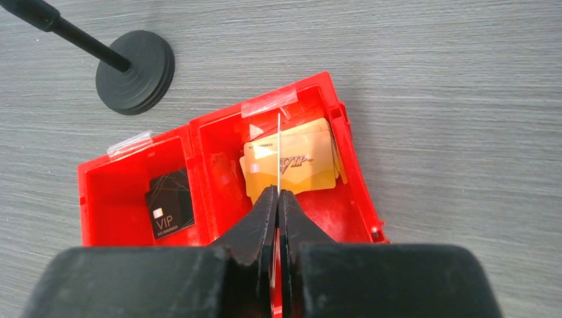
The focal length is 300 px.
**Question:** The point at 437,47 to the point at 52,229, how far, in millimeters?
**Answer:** 485mm.

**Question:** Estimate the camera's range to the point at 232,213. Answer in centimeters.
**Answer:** 24.8cm.

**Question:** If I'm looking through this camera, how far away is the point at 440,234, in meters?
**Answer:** 0.248m.

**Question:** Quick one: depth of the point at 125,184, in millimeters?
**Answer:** 297mm.

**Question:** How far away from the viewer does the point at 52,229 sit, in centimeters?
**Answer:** 37.0cm.

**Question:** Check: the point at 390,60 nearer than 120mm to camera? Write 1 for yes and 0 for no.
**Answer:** 0

